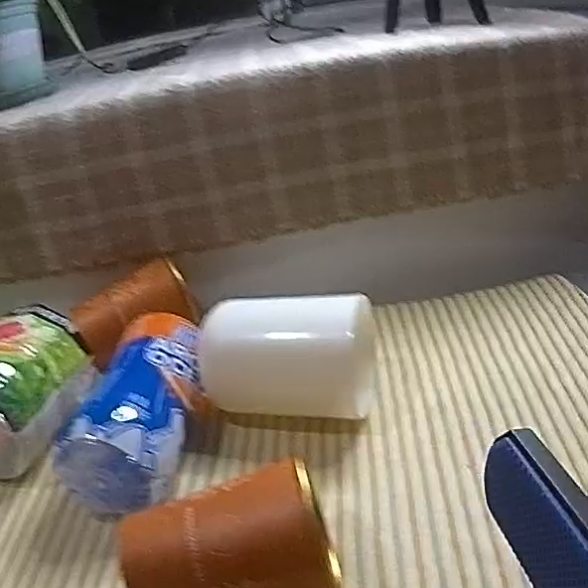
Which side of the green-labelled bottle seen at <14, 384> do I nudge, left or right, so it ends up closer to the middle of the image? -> Left.
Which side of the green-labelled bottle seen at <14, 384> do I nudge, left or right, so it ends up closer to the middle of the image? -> Left.
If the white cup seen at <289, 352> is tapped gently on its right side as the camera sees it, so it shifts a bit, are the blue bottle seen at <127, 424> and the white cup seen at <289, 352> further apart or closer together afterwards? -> Closer together.
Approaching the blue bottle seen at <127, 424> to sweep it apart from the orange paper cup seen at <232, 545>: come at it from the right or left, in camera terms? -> Right.
